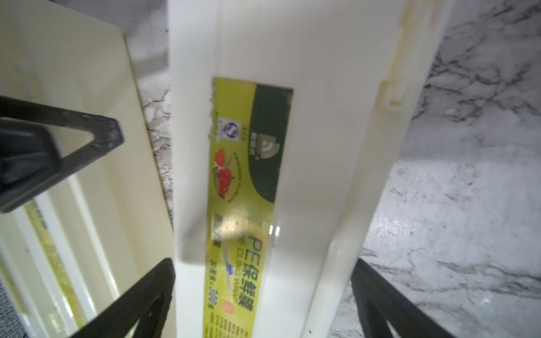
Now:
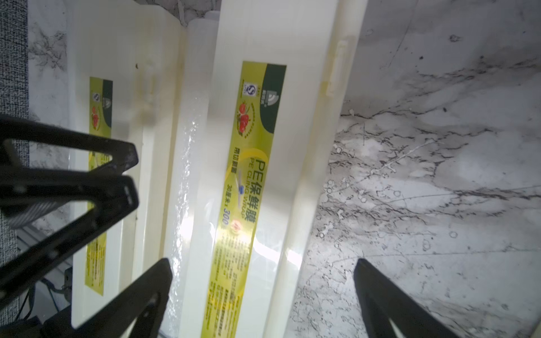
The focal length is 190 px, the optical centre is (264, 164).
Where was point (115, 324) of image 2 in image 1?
on the gripper
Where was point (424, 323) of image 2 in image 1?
on the gripper
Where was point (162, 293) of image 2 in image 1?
on the gripper
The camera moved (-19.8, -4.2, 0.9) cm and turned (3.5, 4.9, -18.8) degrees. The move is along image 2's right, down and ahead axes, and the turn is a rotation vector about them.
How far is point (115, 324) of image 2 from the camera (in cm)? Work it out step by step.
In image 1: it moves with the camera, so can't triangulate
Depth ≈ 6.2 cm
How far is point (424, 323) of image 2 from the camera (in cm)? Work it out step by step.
In image 1: it moves with the camera, so can't triangulate
Depth ≈ 5.9 cm
